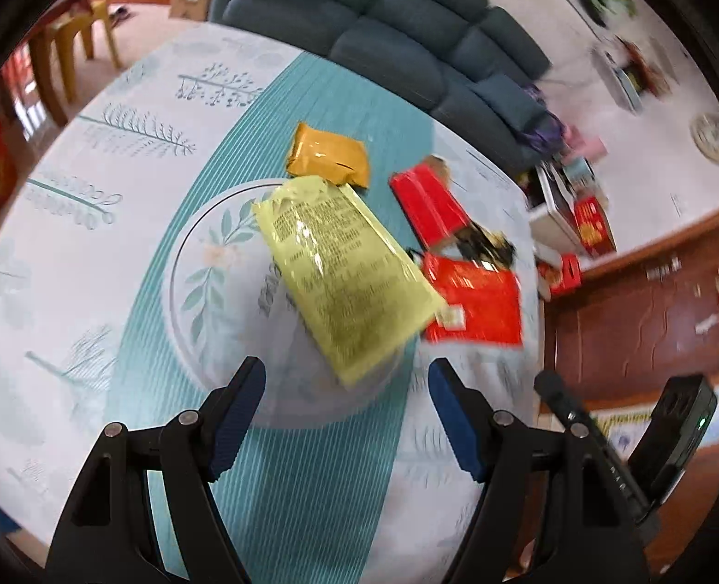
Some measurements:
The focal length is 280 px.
**Question:** Could you figure out which of pixel (171, 492) and pixel (188, 281) is farther away?
**Answer:** pixel (188, 281)

**Question:** Give an estimate of the distance between pixel (343, 321) and pixel (155, 94). Measure in cm.
**Answer:** 36.1

**Question:** closer one? pixel (325, 364) / pixel (470, 284)
**Answer:** pixel (325, 364)

